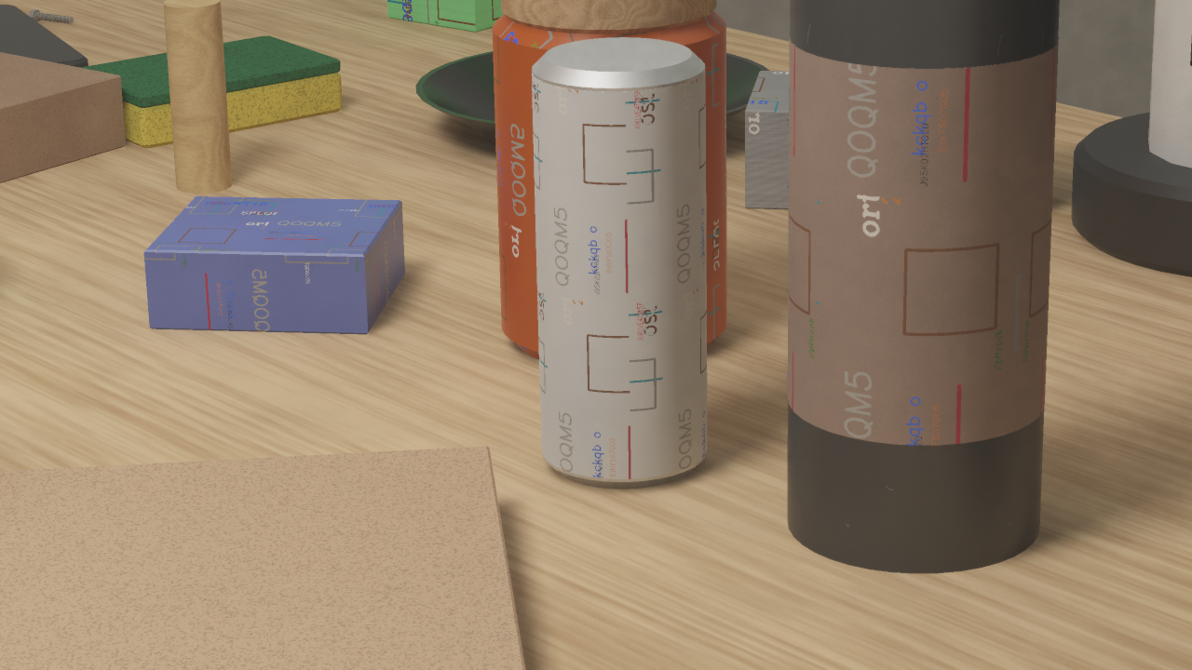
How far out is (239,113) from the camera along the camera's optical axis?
1.282m

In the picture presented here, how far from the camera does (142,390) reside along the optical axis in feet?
3.144

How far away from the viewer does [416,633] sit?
720 millimetres

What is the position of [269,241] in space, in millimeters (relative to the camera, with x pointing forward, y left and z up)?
(1016, 120, 34)

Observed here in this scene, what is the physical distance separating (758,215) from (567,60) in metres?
0.318

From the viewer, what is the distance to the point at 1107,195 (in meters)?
1.071

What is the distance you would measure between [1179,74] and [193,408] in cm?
40.2

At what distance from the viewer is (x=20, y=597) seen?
74.6cm

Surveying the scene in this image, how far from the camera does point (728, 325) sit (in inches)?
39.86

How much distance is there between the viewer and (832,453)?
80.1 cm

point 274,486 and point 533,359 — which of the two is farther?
point 533,359

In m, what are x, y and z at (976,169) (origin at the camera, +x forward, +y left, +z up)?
(0.763, -0.105, 0.046)

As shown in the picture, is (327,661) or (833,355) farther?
(833,355)

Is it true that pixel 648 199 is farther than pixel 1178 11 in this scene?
No

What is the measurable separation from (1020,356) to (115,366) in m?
0.350

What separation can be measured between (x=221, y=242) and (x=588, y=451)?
21.8 centimetres

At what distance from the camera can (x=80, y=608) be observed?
739mm
